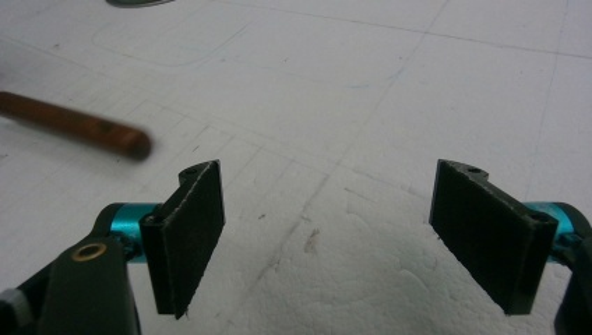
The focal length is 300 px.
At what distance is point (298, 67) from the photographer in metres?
0.196

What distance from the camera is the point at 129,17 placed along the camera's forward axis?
0.294 meters

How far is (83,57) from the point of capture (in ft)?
0.829

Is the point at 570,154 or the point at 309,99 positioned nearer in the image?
the point at 570,154

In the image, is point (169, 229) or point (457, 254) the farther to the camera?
point (457, 254)

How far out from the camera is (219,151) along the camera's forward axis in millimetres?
159

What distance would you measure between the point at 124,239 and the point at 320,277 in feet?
0.222

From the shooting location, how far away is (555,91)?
0.150 metres

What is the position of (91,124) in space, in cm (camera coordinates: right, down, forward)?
(-11.6, -2.4, 17.1)

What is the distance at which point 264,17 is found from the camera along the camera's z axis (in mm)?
248

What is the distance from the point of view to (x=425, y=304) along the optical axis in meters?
0.100

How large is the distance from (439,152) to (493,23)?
12.1cm

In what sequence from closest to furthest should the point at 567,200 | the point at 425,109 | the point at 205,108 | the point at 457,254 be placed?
the point at 457,254, the point at 567,200, the point at 425,109, the point at 205,108

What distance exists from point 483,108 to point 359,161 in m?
0.070

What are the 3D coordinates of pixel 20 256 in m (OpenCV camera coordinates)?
(-0.125, 0.040, 0.137)

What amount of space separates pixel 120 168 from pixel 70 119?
0.164 feet

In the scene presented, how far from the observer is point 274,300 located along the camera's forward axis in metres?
0.108

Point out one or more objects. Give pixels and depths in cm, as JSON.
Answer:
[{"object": "handle", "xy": [76, 126], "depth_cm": 17.3}]
